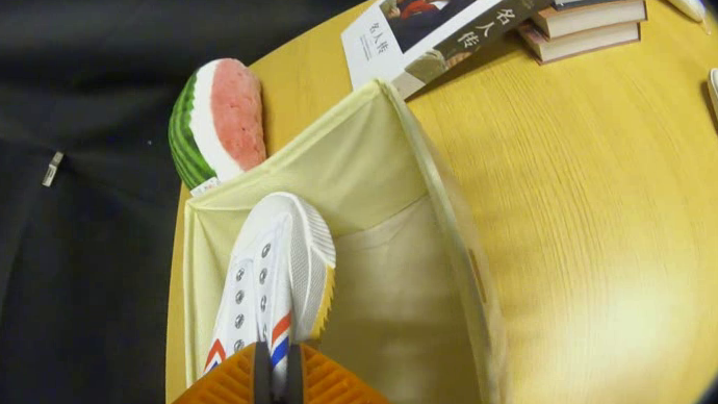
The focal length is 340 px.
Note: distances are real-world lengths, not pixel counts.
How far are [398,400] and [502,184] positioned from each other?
26.2 cm

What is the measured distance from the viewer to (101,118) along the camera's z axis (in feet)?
2.22

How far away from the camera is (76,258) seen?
65.7 centimetres

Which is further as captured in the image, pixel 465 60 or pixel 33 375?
pixel 33 375

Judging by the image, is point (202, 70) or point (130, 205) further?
point (130, 205)

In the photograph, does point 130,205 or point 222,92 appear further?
point 130,205

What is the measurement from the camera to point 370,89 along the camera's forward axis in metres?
0.20

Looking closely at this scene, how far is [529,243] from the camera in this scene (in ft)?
0.94

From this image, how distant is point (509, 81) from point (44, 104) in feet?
3.25

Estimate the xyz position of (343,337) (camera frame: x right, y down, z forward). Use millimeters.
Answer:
(-10, 168, 346)

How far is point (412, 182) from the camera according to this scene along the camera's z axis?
30.0cm

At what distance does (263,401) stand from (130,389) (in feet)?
3.06

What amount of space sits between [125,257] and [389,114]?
913 mm

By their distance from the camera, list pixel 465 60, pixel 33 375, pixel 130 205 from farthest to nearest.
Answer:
1. pixel 130 205
2. pixel 33 375
3. pixel 465 60

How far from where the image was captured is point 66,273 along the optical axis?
61.7cm

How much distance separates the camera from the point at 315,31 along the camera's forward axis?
56.9cm

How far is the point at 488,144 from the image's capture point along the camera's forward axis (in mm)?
339

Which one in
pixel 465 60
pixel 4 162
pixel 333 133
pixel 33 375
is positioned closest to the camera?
pixel 333 133

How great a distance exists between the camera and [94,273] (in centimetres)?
68.7

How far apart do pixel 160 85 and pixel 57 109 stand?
30.8cm

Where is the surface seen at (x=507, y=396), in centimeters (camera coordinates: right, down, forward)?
(14.8, 19.4, 24.1)

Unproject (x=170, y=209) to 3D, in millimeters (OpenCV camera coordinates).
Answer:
(-590, 26, 958)

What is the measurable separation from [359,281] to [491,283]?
14.2 cm
